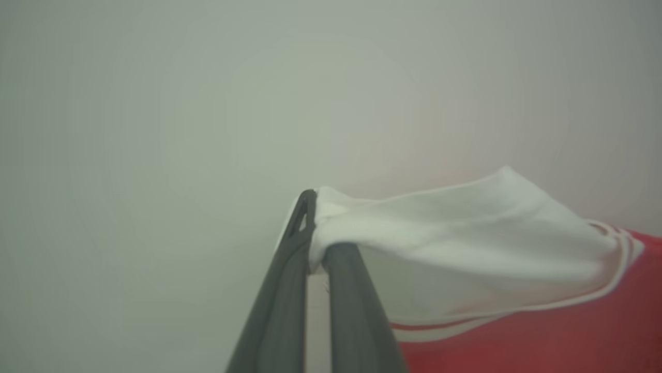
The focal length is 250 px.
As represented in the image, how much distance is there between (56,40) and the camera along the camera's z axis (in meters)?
0.195

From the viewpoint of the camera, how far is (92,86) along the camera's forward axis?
0.206 m

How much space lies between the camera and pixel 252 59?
0.221 meters

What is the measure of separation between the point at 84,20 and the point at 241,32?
0.415 ft

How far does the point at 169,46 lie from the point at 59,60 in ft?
0.299

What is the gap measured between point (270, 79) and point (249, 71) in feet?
0.060

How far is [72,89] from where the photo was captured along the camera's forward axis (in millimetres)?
204

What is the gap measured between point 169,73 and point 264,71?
8.0cm

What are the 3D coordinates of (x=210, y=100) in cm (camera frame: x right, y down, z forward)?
(-10.5, -6.6, 22.3)

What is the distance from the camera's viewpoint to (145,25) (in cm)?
20.3

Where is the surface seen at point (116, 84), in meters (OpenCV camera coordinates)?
(-0.180, -0.078, 0.209)

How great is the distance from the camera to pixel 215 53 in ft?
0.709

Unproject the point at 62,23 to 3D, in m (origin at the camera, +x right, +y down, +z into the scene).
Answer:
(-0.217, -0.124, 0.193)

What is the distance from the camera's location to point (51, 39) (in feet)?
0.636

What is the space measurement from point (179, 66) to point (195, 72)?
0.013 m

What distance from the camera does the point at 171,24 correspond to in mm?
206

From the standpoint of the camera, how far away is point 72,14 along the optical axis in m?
0.193

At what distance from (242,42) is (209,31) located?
0.028 metres
